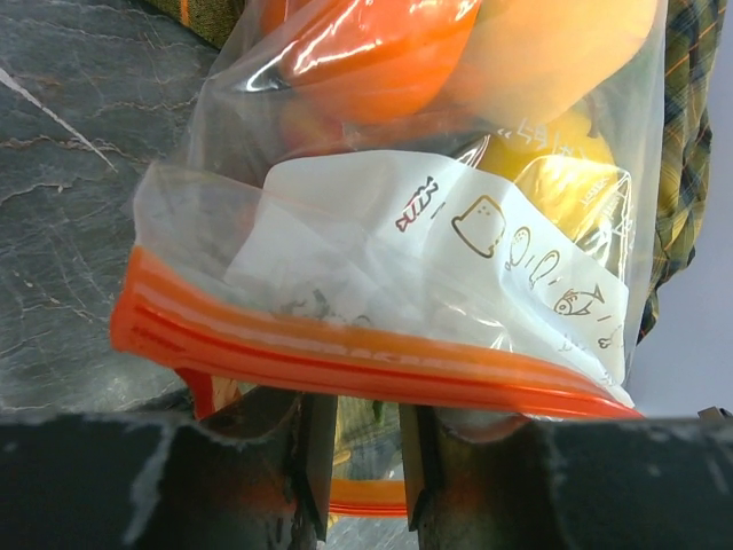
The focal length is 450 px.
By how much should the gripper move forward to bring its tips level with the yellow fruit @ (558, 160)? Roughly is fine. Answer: About 0.03 metres.
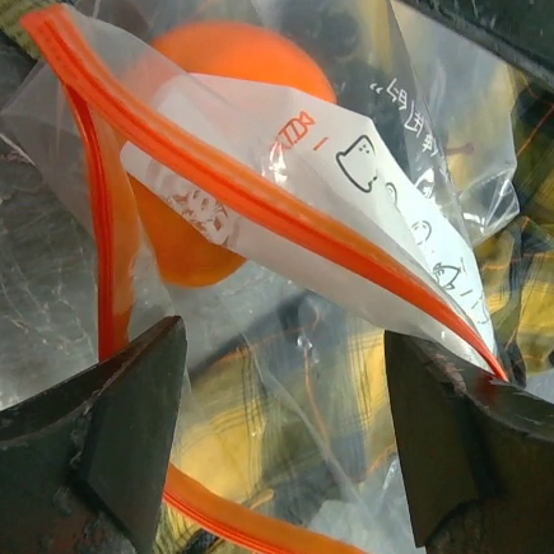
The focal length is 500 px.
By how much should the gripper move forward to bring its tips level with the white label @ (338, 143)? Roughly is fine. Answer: About 0.02 metres.
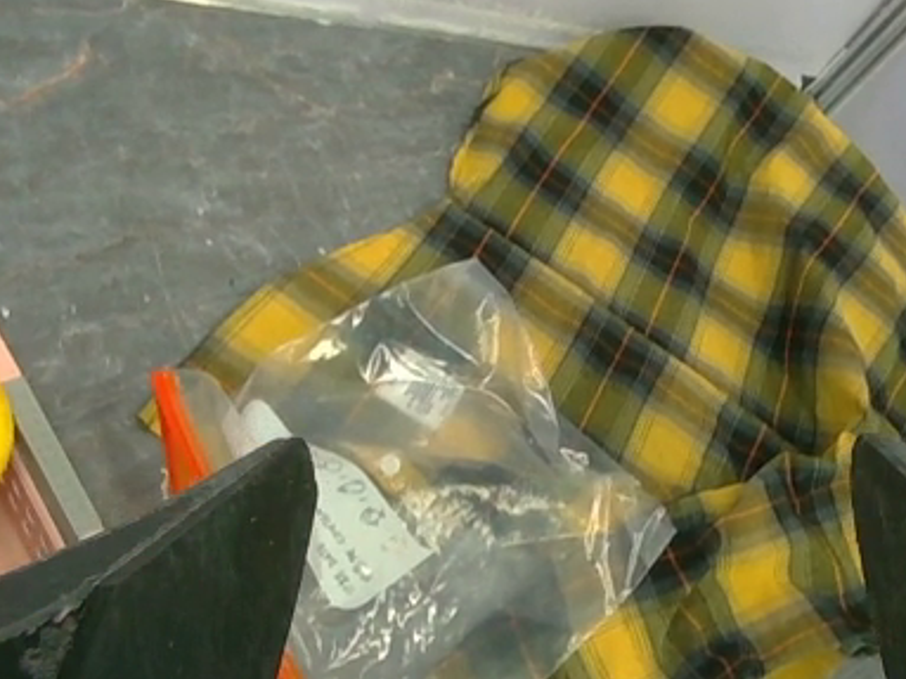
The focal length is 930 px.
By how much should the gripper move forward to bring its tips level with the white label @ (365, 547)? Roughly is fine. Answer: About 0.13 metres.
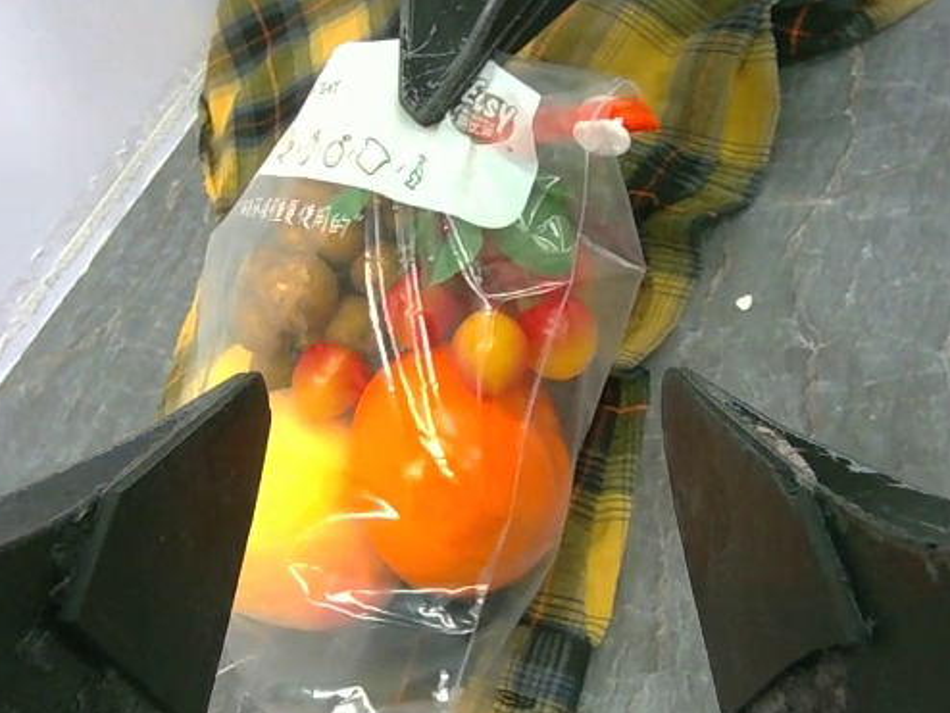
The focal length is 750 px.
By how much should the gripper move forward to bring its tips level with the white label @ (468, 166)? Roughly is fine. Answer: About 0.09 metres.
